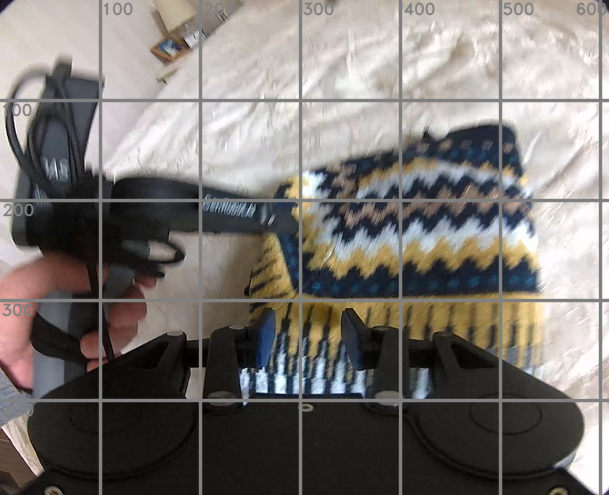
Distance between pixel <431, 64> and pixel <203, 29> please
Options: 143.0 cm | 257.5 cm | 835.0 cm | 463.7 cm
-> 143.0 cm
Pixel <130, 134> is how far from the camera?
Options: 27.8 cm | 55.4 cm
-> 55.4 cm
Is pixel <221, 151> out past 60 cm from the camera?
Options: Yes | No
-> No
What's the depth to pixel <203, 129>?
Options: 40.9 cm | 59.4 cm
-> 40.9 cm
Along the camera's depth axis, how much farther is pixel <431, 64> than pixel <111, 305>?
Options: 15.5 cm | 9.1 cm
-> 15.5 cm
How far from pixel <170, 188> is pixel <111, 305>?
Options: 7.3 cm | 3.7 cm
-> 7.3 cm
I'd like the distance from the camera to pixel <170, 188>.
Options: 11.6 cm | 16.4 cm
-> 11.6 cm
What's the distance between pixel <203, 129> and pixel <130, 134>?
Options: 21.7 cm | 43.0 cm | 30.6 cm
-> 30.6 cm
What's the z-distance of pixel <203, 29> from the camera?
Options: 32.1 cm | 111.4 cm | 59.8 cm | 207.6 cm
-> 111.4 cm
